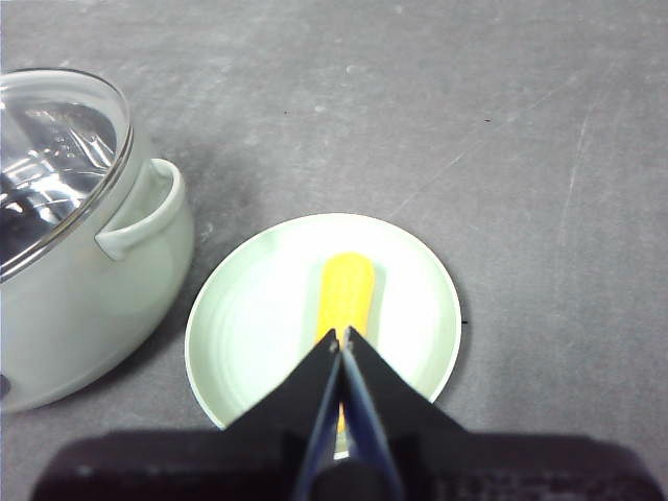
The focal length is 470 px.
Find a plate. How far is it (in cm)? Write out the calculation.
Location: (249, 312)
Edges: (186, 331), (457, 298)
Size in the image = √((457 − 186)² + (331 − 298)²) = 273 px
Actual size ≈ 20.0 cm
Depth = focal length × actual size ÷ size in the image = 470 × 20.0 ÷ 273 = 34.4 cm
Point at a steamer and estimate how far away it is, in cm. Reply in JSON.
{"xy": [73, 293], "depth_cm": 28.1}
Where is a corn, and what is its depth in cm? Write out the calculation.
Location: (349, 287)
Edges: (320, 295), (370, 302)
Size in the image = √((370 − 320)² + (302 − 295)²) = 50 px
Actual size ≈ 3.7 cm
Depth = focal length × actual size ÷ size in the image = 470 × 3.7 ÷ 50 = 34.8 cm
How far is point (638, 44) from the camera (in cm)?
55.2
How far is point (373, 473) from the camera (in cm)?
7.9
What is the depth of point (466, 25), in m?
0.622
